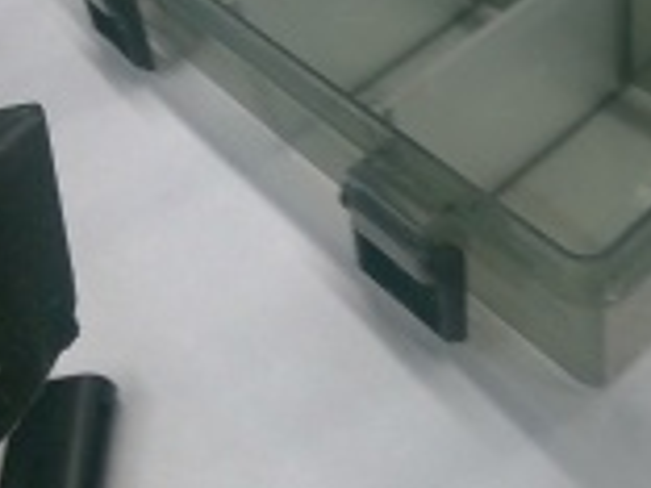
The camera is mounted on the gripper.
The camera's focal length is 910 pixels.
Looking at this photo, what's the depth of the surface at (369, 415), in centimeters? 16.6 cm.
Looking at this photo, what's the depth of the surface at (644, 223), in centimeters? 12.5 cm.
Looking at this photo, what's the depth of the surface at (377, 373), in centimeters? 17.0 cm.
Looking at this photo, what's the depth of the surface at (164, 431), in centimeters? 17.5 cm.
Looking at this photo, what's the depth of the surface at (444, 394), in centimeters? 16.4 cm.
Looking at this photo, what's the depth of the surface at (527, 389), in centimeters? 16.1 cm.
